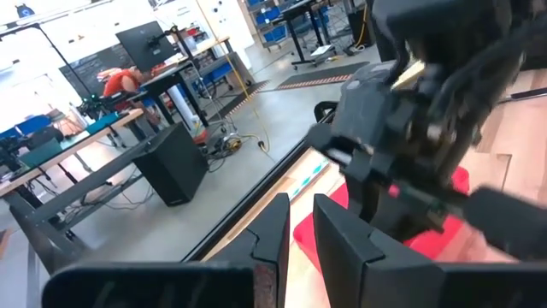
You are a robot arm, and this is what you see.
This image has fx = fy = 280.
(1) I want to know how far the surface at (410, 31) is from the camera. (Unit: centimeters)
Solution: ~15.7 cm
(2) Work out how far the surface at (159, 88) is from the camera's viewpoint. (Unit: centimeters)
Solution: ~317.7 cm
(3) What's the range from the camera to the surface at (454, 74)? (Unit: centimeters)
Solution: ~17.3 cm
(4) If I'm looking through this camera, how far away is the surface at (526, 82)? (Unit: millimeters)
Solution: ~506 mm
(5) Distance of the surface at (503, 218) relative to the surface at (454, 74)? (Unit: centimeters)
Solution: ~9.0 cm
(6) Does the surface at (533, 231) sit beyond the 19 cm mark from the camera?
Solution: no
